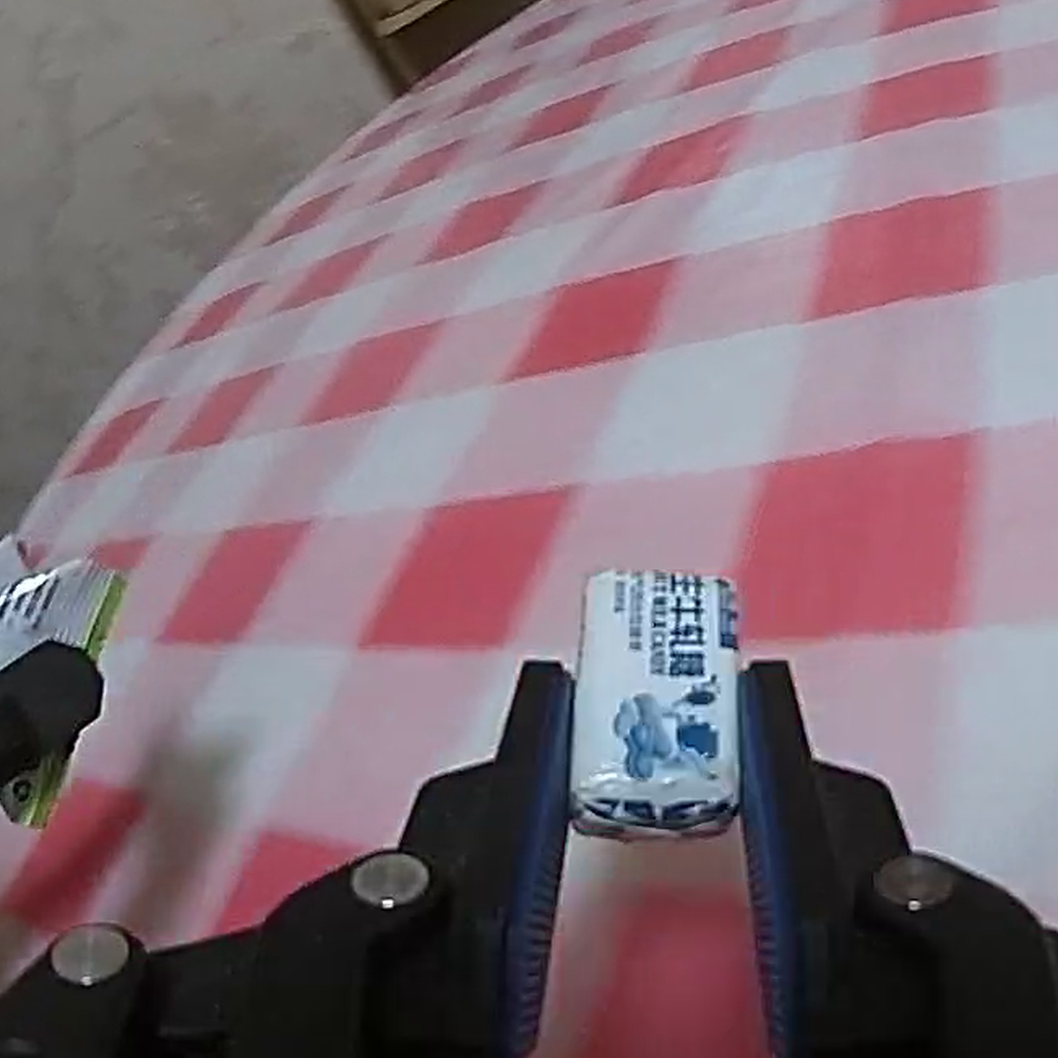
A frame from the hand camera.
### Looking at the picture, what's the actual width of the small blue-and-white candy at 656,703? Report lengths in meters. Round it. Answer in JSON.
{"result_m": 0.02}

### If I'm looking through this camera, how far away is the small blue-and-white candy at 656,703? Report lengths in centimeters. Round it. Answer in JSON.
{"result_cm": 11}

